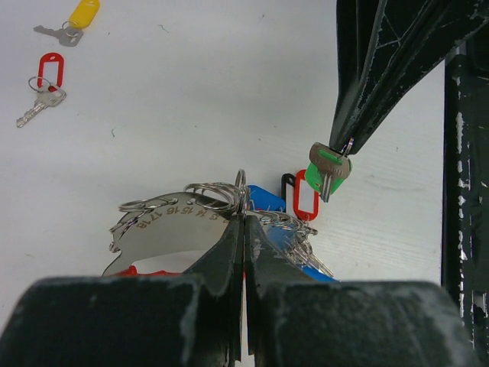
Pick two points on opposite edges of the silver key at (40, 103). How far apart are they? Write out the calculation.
Real span ≈ 5.0 cm
Edges: (16, 124), (58, 89)
Span in pixels = sqrt((58 - 16)^2 + (124 - 89)^2) = 55 px
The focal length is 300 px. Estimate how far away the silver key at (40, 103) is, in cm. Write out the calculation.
Distance = focal length * real span / span in pixels = 300 * 5.0 / 55 = 27.3 cm
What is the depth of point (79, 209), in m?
0.249
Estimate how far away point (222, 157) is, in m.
0.270
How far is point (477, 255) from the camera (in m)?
0.244
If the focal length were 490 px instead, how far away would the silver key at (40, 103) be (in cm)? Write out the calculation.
Distance = focal length * real span / span in pixels = 490 * 5.0 / 55 = 44.5 cm
